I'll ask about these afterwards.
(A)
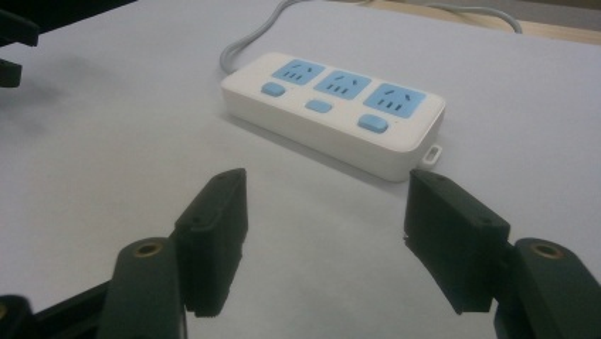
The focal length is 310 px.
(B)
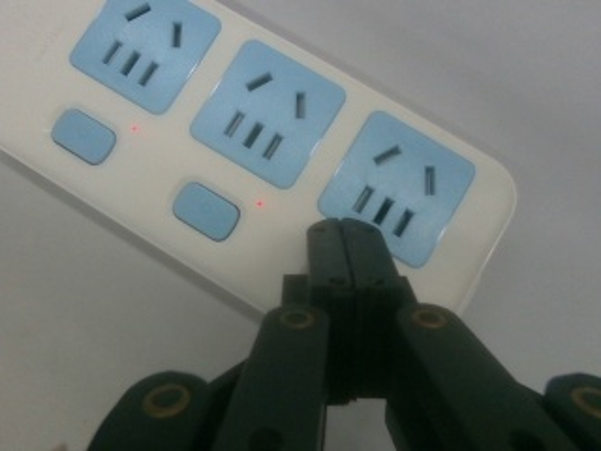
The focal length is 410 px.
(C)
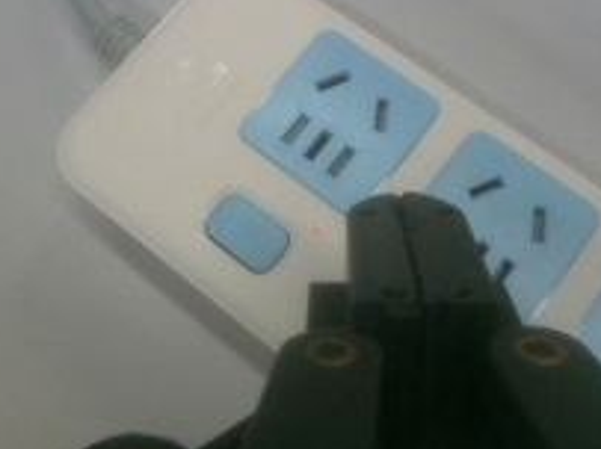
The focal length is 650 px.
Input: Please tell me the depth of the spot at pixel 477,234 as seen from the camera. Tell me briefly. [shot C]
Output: Roughly 13.5 cm.
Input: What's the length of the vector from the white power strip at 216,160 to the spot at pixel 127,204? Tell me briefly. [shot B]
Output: roughly 2.8 cm
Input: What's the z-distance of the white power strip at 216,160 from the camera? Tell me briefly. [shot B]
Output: It's 11.5 cm away.
